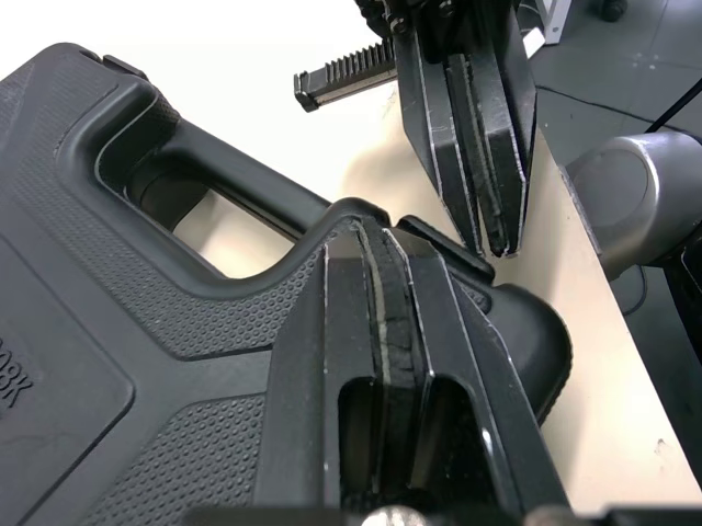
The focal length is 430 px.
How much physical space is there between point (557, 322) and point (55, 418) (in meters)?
0.110

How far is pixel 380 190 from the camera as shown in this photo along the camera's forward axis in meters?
0.180

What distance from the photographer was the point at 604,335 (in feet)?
0.441

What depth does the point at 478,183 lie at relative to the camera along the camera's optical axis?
0.109 meters

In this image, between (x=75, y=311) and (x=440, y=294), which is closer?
(x=440, y=294)

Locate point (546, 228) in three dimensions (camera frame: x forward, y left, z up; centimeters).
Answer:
(15.7, -7.2, 1.3)

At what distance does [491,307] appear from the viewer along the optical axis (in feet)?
0.308

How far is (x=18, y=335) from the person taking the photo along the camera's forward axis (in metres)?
0.102

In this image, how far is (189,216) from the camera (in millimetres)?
176

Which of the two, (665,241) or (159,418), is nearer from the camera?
(159,418)

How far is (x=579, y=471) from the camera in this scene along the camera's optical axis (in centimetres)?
11.6

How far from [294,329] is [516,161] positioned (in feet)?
0.232

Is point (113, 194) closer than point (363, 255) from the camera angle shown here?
No

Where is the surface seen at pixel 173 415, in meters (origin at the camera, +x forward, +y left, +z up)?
(0.086, 0.036, -0.031)

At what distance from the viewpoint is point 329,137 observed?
203 millimetres

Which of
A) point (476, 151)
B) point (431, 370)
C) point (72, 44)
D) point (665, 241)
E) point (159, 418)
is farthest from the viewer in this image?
point (665, 241)

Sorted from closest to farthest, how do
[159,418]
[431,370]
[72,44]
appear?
1. [431,370]
2. [159,418]
3. [72,44]

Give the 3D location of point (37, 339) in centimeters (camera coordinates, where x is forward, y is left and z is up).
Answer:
(10.1, 7.4, -1.8)

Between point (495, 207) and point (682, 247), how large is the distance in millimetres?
260

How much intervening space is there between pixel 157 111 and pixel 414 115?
9.0 cm

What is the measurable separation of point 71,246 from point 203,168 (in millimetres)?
56

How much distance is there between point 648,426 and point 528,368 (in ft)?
0.207

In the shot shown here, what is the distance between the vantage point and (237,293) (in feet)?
0.323
